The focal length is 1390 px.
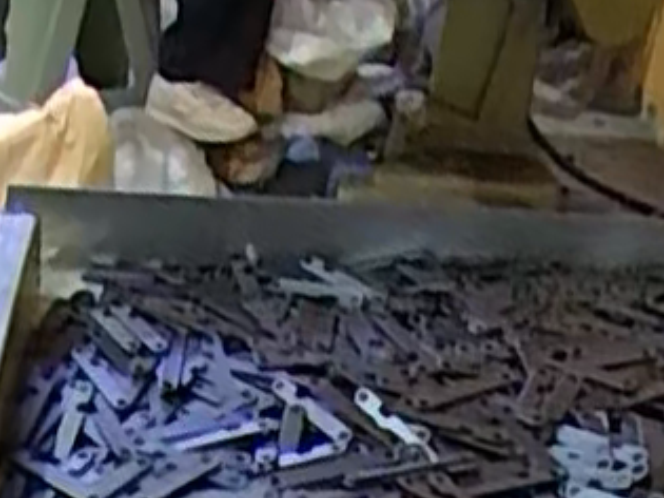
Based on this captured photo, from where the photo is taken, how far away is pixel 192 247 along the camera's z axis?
2.219ft

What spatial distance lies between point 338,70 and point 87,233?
1.896m

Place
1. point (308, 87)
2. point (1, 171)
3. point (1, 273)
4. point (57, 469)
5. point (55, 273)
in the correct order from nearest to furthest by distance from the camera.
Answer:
point (57, 469)
point (1, 273)
point (55, 273)
point (1, 171)
point (308, 87)

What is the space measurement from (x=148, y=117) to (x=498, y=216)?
1853 mm

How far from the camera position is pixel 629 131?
2.921 meters

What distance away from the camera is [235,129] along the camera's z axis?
8.201ft

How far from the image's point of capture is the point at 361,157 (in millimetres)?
2521

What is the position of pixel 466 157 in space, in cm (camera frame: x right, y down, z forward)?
(24.5, -16.5, 256.4)

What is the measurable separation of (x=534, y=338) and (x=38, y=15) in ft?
7.114

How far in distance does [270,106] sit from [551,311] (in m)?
1.985

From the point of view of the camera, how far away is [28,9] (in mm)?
2663

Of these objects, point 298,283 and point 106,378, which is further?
point 298,283

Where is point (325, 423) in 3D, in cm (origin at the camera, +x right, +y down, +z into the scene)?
(-0.3, 6.8, 54.6)

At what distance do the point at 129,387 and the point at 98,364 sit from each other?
20 millimetres

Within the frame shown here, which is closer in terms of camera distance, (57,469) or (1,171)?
(57,469)

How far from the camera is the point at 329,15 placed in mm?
2503

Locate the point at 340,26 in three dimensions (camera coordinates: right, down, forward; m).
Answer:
(0.014, -0.393, 2.521)

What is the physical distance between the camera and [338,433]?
0.539m

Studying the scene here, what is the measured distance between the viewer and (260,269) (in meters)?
0.664

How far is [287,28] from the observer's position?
2.515 meters

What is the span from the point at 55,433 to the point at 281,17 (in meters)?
2.073

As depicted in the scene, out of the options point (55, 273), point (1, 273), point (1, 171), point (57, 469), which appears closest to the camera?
point (57, 469)

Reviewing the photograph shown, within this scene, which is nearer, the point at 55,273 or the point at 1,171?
the point at 55,273
